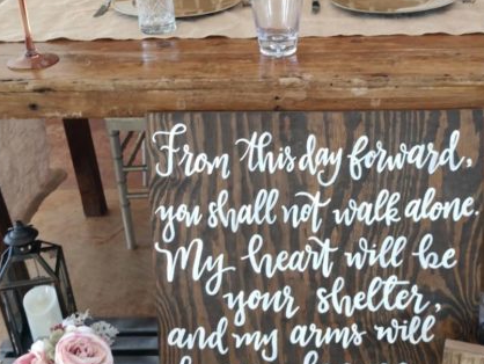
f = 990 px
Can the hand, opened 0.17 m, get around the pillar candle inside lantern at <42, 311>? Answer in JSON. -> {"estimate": true}
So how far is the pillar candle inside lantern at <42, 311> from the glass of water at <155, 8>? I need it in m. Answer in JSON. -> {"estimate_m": 0.69}
